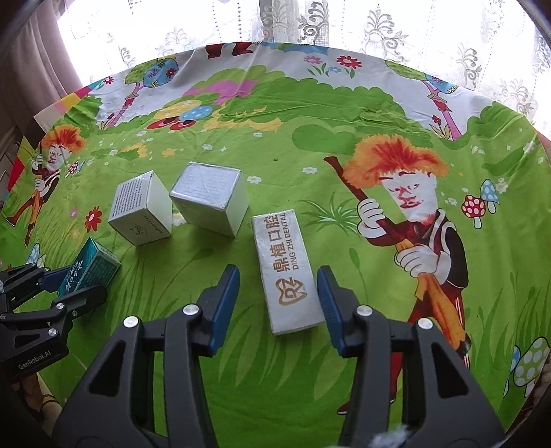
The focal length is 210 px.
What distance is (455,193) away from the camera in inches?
6.59

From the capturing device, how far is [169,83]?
0.338m

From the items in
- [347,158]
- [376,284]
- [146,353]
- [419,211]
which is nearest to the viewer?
[146,353]

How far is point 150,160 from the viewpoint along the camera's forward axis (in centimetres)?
21.7

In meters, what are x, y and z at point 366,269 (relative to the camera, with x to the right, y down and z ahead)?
(0.061, 0.039, 0.137)

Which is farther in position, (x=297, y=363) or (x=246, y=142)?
(x=246, y=142)

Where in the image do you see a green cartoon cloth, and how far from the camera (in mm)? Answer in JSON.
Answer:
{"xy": [310, 114], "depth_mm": 238}

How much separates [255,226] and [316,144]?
0.390ft

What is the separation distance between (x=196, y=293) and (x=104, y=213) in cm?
15.5

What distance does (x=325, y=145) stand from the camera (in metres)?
0.208

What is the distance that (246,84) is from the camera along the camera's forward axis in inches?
11.24

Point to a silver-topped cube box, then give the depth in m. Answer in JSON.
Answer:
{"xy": [211, 198], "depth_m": 0.126}

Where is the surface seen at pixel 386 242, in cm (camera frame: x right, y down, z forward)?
(8.2, 2.1, 14.7)

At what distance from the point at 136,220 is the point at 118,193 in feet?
0.118

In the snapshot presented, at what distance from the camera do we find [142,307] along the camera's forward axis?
124 millimetres

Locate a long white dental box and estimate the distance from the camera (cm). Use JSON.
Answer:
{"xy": [286, 272], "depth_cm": 12.3}

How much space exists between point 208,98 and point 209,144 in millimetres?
133

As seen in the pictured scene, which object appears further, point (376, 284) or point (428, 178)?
point (428, 178)

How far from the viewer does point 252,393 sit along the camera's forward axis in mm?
94

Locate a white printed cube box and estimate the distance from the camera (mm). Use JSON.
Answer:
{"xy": [141, 214], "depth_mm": 127}

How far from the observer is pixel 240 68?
30.3cm
